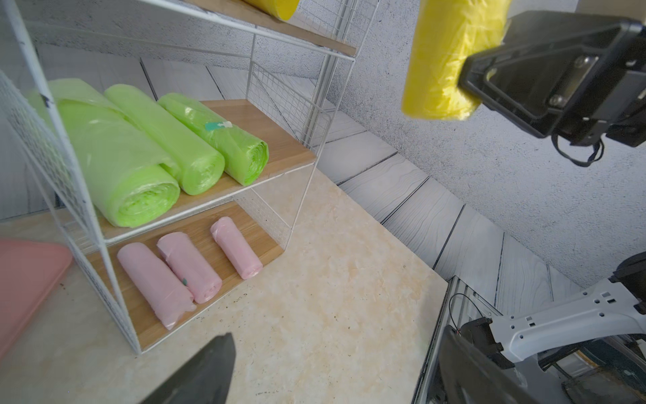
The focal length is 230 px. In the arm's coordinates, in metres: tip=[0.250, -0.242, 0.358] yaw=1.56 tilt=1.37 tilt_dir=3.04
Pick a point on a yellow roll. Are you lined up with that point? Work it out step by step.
Yellow roll: at (461, 27)
Where the gripper would land, going straight down: below the picture
Error right in the picture ≈ 0.036 m
Error up in the picture ≈ 0.125 m
Picture right, in the arm's axes = (cos(yaw), sin(yaw)) = (cos(1.56), sin(1.56)) = (0.011, 1.000)
Picture up, in the arm's axes = (-sin(yaw), cos(yaw)) = (-1.000, 0.011)
Move = error right × picture right + error up × picture up = 0.036 × (0.011, 1.000) + 0.125 × (-1.000, 0.011) = (-0.125, 0.037) m
New position = tip + move = (0.250, -0.242) + (-0.125, 0.037) = (0.125, -0.205) m
Length of the move = √((-0.125)² + 0.037²) = 0.130 m
Lined up (within 0.02 m)? 0.130 ≥ 0.02, so no
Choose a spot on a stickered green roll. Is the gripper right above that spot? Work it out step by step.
Stickered green roll: at (245, 150)
Where the gripper would land, going straight down: below the picture
Error right in the picture ≈ -0.083 m
Error up in the picture ≈ 0.195 m
Picture right, in the arm's axes = (cos(yaw), sin(yaw)) = (cos(1.56), sin(1.56)) = (0.011, 1.000)
Picture up, in the arm's axes = (-sin(yaw), cos(yaw)) = (-1.000, 0.011)
Move = error right × picture right + error up × picture up = -0.083 × (0.011, 1.000) + 0.195 × (-1.000, 0.011) = (-0.196, -0.081) m
New position = tip + move = (0.250, -0.242) + (-0.196, -0.081) = (0.054, -0.323) m
Length of the move = √((-0.196)² + (-0.081)²) = 0.212 m
Lined up (within 0.02 m)? 0.212 ≥ 0.02, so no
